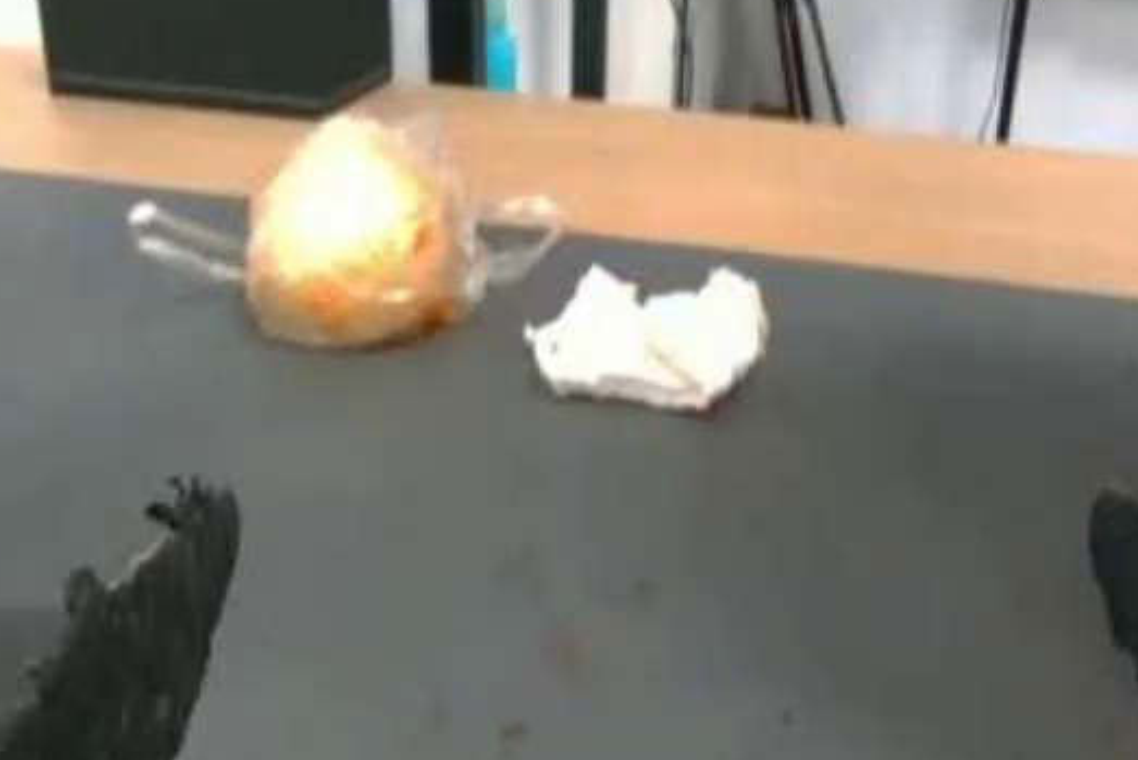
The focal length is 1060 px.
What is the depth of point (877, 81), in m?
2.785
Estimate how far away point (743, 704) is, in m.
0.266
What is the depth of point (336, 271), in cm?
39.2
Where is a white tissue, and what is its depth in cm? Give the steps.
Position in the image: (675, 353)
Edge pixels: (527, 336), (764, 340)
Size in pixels = √((764 - 527)² + (340 - 336)²) = 237 px
Actual size ≈ 9.0 cm
Depth = focal length × actual size / size in pixels = 1060 × 9.0 / 237 = 40.3 cm
